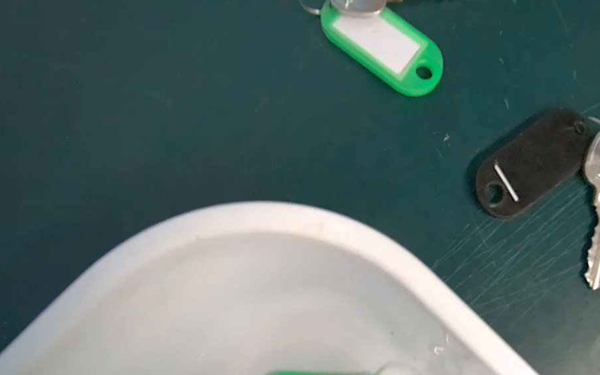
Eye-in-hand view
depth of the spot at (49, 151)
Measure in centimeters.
Around 17 centimeters.
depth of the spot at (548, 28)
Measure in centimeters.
Around 16 centimeters.
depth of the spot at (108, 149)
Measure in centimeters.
Around 17 centimeters.
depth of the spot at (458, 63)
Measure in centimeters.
Around 16 centimeters.
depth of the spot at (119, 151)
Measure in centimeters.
Around 17 centimeters.
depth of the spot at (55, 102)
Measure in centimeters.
Around 17 centimeters.
